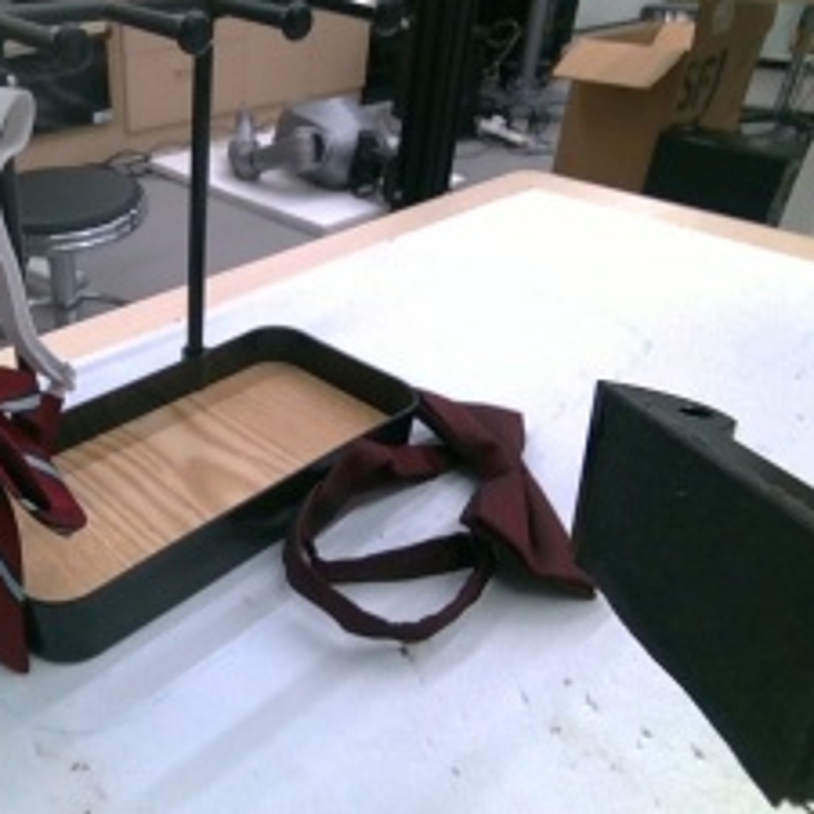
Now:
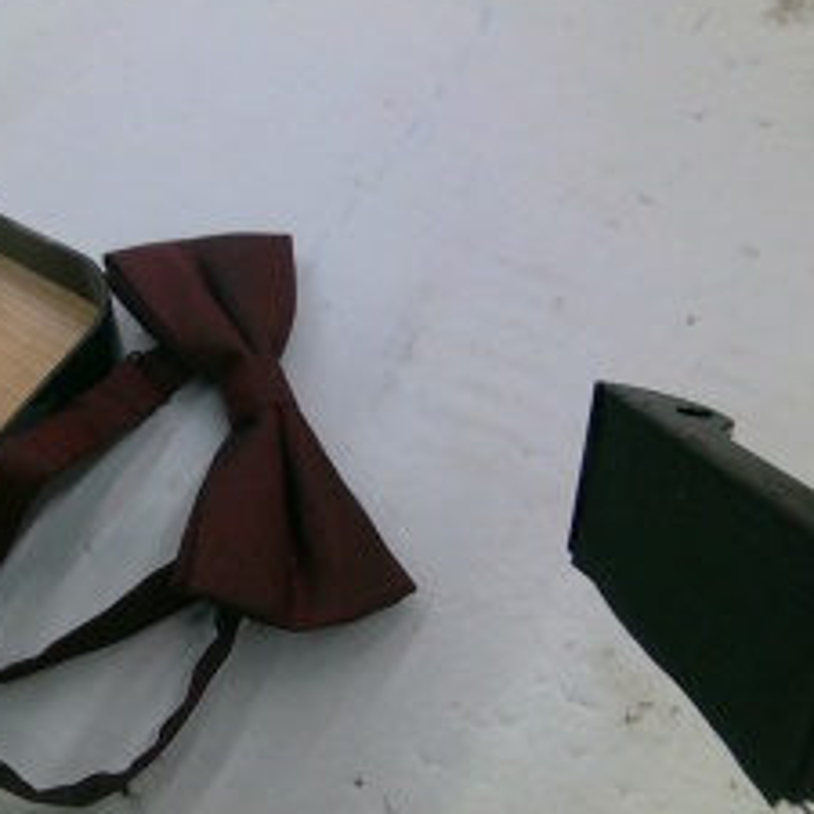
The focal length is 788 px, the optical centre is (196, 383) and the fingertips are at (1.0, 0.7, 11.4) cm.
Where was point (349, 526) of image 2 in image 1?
[564, 538]
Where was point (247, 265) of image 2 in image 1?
[497, 415]
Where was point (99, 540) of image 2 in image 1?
[387, 533]
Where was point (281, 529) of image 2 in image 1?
[524, 521]
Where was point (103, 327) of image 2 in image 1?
[406, 418]
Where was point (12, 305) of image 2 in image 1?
[339, 409]
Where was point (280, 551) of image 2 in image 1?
[524, 528]
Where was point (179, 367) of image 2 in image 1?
[450, 454]
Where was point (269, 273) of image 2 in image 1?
[510, 422]
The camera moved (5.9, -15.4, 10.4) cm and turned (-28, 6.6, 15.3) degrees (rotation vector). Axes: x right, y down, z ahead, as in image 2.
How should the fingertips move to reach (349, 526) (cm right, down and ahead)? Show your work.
Same point in image 1: (564, 538)
Lens distortion: small
Corrected for the turn = (564, 538) rotated by (28, -6.6, -15.3) degrees = (450, 56)
Parallax in y = 56 − 526 = -470 px
Pixels from centre = 56 − 383 = -327 px
Depth = (focal length × move down − pixels from centre × move ahead) / parallax = (788 × (-15.4) − (-327) × 10.4) / (-470) = (-12135.2 − (-3400.8)) / (-470) = -8734.4 / (-470) = 18.6 cm
Right of the camera = (x − centre x) × depth / focal length = (349 − 196) × 18.6 / 788 = 3.6 cm
Down from the camera = (y − centre y) × depth / focal length = (526 − 383) × 18.6 / 788 = 3.4 cm
From the fingertips = (right, down, depth) − fingertips = (3.6, 3.4, 18.6) − (1.0, 0.7, 11.4) = (2.6, 2.7, 7.2) cm
Between the fingers? no
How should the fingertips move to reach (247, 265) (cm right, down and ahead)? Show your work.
Same point in image 1: (497, 415)
Lens distortion: small
Corrected for the turn = (497, 415) rotated by (28, -6.6, -15.3) degrees = (371, -66)
Parallax in y = -66 − 265 = -331 px
Pixels from centre = -66 − 383 = -449 px
Depth = (focal length × move down − pixels from centre × move ahead) / parallax = (788 × (-15.4) − (-449) × 10.4) / (-331) = (-12135.2 − (-4669.6)) / (-331) = -7465.6 / (-331) = 22.6 cm
Right of the camera = (x − centre x) × depth / focal length = (247 − 196) × 22.6 / 788 = 1.5 cm
Down from the camera = (y − centre y) × depth / focal length = (265 − 383) × 22.6 / 788 = -3.4 cm
From the fingertips = (right, down, depth) − fingertips = (1.5, -3.4, 22.6) − (1.0, 0.7, 11.4) = (0.5, -4.1, 11.2) cm
Between the fingers? no
